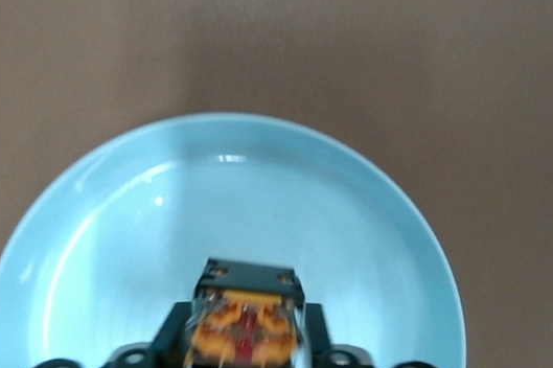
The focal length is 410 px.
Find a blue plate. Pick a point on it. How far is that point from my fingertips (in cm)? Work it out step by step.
Where the fingertips would meet: pixel (246, 338), depth ≈ 16.4 cm
Blue plate: pixel (114, 244), depth ≈ 16.8 cm
Forward = object depth - fingertip depth = 16.8 - 16.4 = 0.4 cm
Right of the fingertips ≈ -5.5 cm
Down from the fingertips ≈ -3.8 cm
Total distance = √(forward² + right² + down²) = √(0.4² + (-5.5)² + (-3.8)²) = 6.7 cm
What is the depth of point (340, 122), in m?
0.178
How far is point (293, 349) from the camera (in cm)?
12.6
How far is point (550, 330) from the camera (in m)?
0.182
